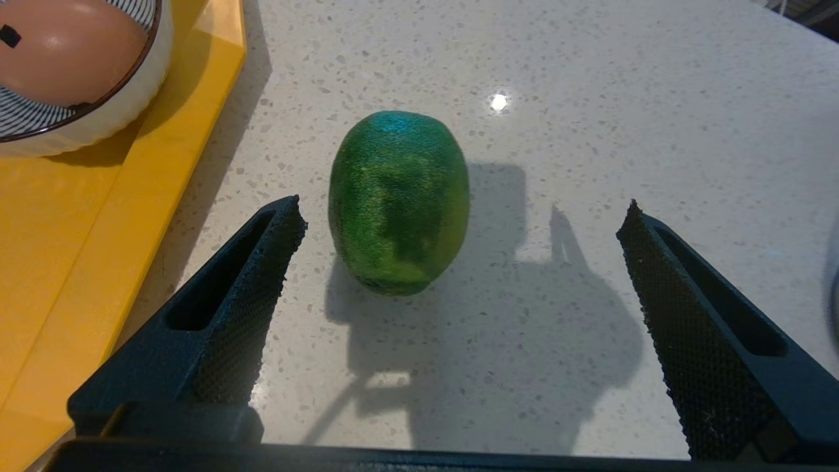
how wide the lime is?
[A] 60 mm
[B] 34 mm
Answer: A
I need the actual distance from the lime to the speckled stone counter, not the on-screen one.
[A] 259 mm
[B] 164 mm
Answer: B
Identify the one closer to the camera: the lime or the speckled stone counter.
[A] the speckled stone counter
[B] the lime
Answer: B
